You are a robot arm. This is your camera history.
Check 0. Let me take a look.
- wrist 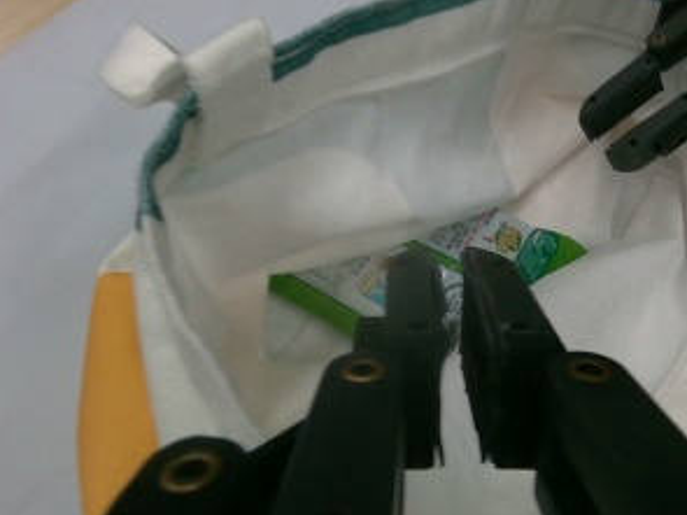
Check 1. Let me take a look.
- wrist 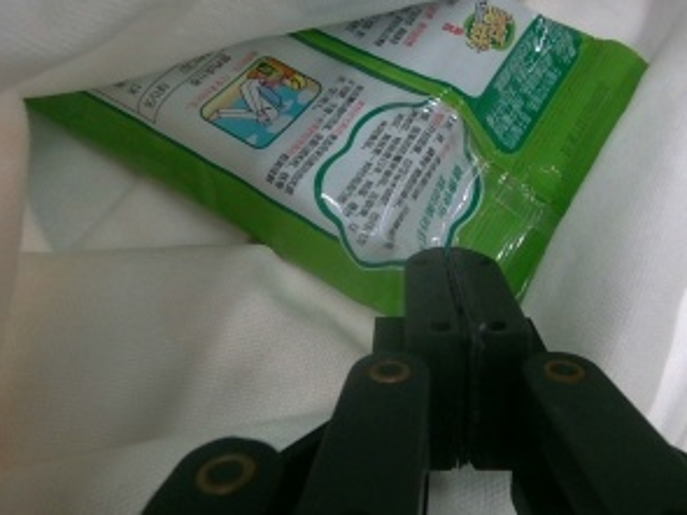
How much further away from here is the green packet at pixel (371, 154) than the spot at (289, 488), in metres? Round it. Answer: Around 0.07 m
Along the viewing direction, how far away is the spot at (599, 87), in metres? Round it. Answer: Around 0.15 m
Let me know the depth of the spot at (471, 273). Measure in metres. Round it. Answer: Around 0.09 m
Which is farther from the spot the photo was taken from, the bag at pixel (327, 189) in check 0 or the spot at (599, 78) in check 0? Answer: The spot at (599, 78) in check 0
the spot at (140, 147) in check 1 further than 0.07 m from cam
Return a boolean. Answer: True
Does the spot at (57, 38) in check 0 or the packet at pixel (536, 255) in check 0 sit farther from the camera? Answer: The spot at (57, 38) in check 0
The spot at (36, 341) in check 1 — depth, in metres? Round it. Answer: Around 0.12 m
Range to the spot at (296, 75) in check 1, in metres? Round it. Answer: Around 0.13 m
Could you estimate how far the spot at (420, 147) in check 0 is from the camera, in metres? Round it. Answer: Around 0.23 m
